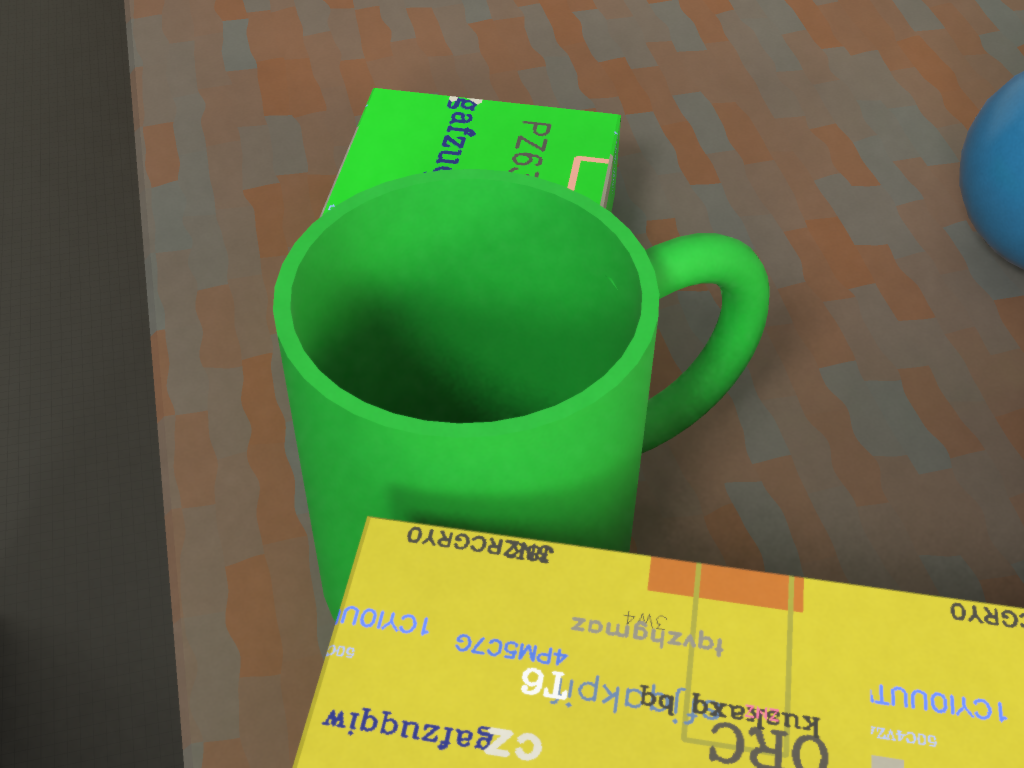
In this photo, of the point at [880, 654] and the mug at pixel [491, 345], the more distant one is the mug at pixel [491, 345].
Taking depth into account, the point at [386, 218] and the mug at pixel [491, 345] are 2 inches apart.
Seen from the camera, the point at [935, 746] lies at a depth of 7 inches.
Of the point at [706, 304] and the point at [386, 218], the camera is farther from the point at [706, 304].
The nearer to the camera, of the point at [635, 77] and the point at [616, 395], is the point at [616, 395].
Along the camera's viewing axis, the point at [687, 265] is 10 inches out.
